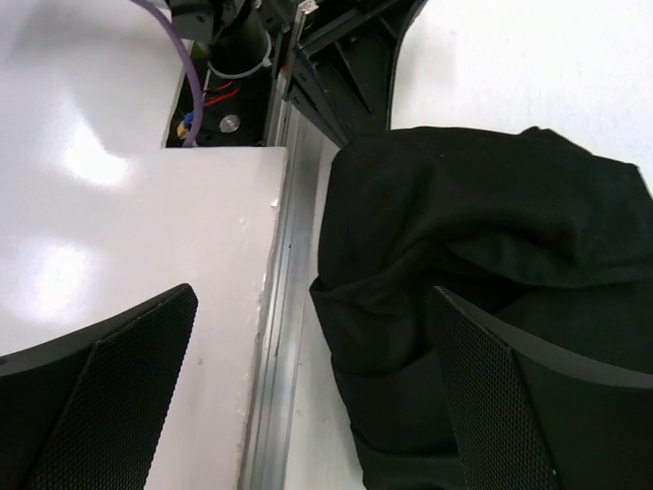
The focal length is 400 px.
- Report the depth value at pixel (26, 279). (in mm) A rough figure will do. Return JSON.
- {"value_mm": 373}
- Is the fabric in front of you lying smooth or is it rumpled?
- Rumpled, with loose folds
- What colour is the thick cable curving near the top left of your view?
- Purple
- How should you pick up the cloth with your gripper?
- Pinch a raised fold between your fingers and lift gently, keeping clear of the metal strip beside it.
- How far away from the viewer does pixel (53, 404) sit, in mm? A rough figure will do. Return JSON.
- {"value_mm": 74}
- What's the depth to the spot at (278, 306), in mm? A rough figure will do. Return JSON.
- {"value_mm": 324}
